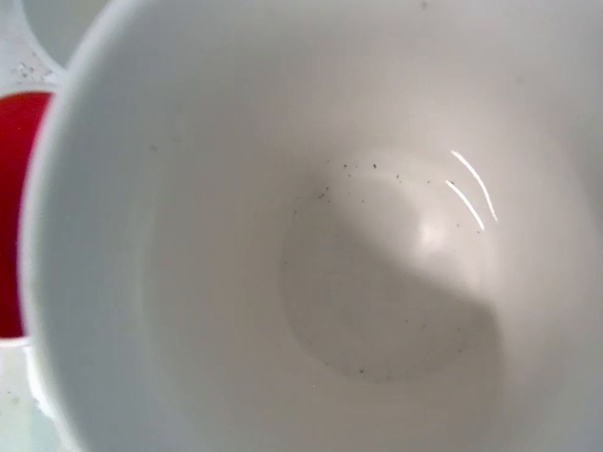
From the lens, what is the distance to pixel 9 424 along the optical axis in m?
0.248

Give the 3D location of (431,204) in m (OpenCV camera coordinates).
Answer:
(0.041, -0.006, 0.121)

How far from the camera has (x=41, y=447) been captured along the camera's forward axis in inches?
9.48

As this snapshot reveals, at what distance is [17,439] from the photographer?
24.5 cm

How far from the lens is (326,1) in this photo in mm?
67

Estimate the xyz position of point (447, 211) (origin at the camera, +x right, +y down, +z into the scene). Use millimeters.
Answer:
(45, -4, 119)

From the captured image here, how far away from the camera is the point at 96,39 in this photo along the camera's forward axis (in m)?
0.061

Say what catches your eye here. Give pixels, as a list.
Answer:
- lavender cup [367, 258]

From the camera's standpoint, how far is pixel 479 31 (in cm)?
6.5

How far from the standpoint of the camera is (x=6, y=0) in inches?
11.81

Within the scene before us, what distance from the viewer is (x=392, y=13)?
0.222ft
